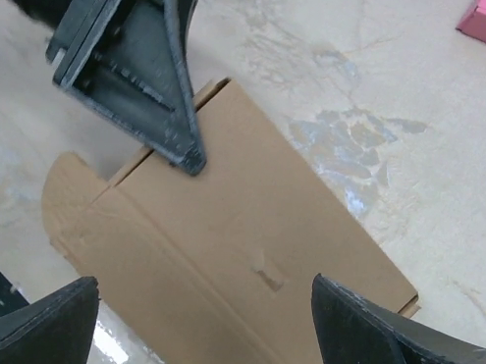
[INFO] the box seen at <205, 261> lateral offset from jaws (centimeters): right: 0.1
